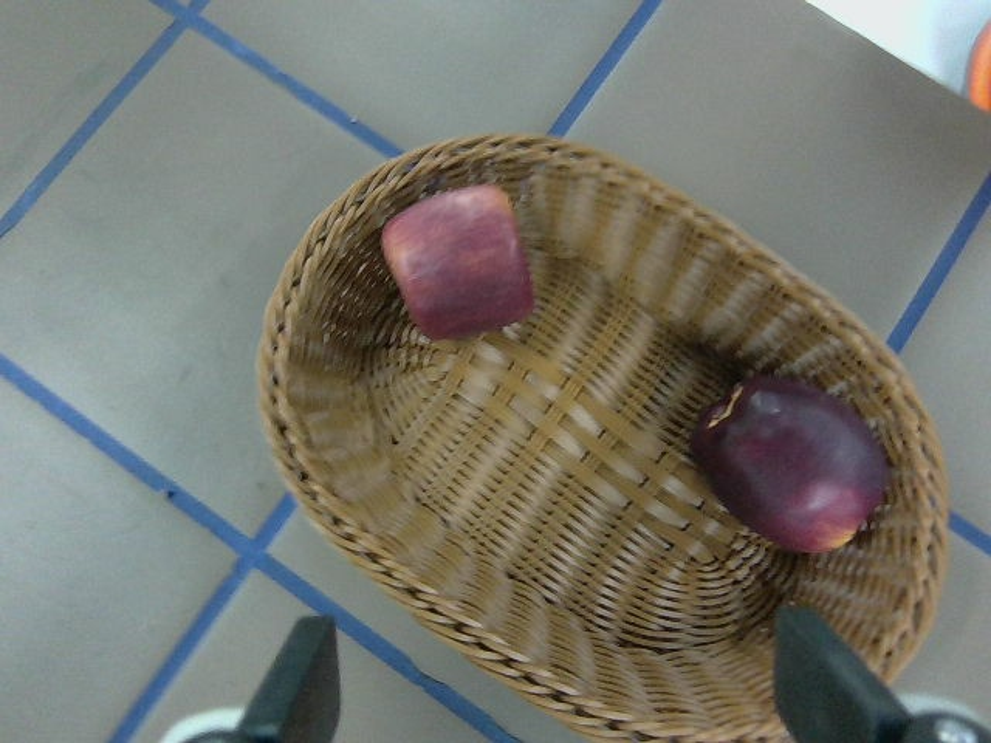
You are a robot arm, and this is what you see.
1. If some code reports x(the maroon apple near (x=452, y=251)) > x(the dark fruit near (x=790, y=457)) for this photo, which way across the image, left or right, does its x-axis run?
left
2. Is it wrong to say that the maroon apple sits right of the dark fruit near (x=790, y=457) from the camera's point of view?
yes
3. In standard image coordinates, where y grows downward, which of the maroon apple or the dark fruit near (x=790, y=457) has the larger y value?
the dark fruit
